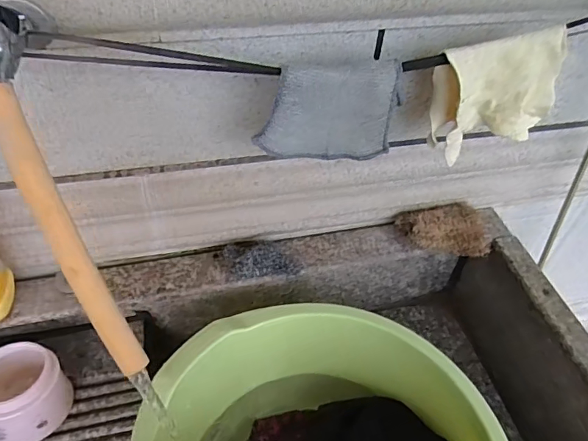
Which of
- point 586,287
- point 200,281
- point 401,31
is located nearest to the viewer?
point 401,31

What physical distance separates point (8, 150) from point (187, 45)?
7.79 inches

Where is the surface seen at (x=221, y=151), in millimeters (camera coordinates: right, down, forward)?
(-84, -80, 548)

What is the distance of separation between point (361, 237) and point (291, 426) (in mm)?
276

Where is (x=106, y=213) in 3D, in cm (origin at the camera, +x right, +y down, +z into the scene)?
(-22.2, -0.8, 56.3)

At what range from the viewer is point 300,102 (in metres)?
0.443

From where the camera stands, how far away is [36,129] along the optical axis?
0.475 meters

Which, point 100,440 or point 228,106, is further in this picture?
point 100,440

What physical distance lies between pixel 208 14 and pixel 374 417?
513 millimetres

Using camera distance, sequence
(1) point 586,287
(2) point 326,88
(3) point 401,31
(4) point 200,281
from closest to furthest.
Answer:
(2) point 326,88, (3) point 401,31, (4) point 200,281, (1) point 586,287

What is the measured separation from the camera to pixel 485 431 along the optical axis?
531mm

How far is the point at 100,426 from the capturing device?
57.6cm

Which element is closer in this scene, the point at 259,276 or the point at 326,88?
the point at 326,88

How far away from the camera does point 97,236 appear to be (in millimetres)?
590

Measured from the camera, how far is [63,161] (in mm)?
508

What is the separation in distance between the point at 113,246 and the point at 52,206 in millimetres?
282

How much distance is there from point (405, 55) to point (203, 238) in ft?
1.101

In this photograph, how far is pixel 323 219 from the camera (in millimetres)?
658

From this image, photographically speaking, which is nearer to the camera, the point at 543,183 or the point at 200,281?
the point at 200,281

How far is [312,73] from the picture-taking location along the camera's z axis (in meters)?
0.426

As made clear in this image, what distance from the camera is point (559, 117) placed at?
2.089 feet

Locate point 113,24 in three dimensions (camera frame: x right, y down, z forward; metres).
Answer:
(-0.151, -0.164, 0.399)

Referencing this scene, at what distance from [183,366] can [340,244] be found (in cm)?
26.6
